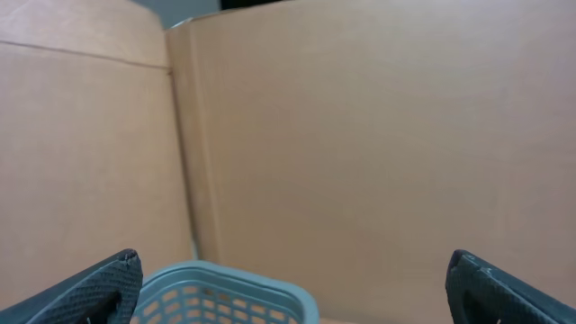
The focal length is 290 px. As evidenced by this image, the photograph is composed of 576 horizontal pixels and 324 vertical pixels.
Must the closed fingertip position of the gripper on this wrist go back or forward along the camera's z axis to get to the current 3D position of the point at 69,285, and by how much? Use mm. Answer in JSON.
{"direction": "back", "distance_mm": 30}

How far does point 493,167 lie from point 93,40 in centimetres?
80.6

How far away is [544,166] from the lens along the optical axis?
515 mm

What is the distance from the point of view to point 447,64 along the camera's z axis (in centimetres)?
53.0

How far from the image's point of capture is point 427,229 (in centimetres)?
61.2

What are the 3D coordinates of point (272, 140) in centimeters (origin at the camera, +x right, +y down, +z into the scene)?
(-4.2, -5.2, 69.7)

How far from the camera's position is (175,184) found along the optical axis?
0.81m

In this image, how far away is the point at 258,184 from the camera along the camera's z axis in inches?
29.06

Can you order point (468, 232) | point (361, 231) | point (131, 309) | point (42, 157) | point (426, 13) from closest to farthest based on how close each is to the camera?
point (131, 309), point (42, 157), point (426, 13), point (468, 232), point (361, 231)

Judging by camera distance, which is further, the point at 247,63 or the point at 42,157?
the point at 247,63

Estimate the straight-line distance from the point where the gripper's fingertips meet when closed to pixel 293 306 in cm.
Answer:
36.4

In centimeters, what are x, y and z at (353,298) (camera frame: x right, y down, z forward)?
(15.6, 33.2, 71.4)

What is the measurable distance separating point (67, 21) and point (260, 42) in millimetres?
360

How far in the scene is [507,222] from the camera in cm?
55.7

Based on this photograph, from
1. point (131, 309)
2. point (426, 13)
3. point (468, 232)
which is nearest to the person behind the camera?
point (131, 309)

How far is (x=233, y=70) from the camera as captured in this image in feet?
2.28

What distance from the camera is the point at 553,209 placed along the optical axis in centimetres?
52.6

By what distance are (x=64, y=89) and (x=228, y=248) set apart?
0.54m

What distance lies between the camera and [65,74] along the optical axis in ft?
1.69

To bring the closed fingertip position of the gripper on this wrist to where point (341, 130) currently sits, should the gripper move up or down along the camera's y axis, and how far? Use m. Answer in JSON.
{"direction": "up", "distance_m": 0.102}

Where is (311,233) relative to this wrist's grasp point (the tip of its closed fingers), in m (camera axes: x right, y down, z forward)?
(0.055, 0.139, 0.619)

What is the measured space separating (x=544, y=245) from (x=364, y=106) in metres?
0.43

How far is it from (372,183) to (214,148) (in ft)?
1.33

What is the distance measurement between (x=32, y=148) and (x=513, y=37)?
814 mm

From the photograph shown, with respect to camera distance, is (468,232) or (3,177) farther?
(468,232)

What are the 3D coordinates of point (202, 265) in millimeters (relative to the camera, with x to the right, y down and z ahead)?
(-153, 178, 508)
